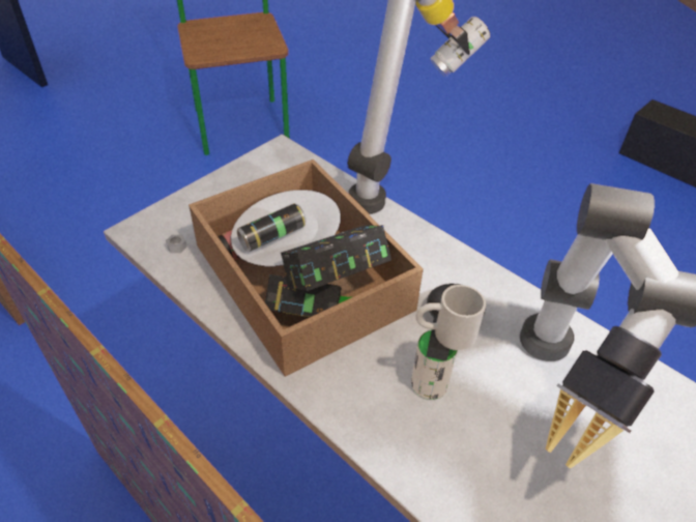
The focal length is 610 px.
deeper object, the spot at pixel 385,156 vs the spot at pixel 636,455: the spot at pixel 385,156
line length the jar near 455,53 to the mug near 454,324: 78.0 centimeters
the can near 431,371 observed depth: 102.3 centimeters
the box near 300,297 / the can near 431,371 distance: 27.6 centimeters
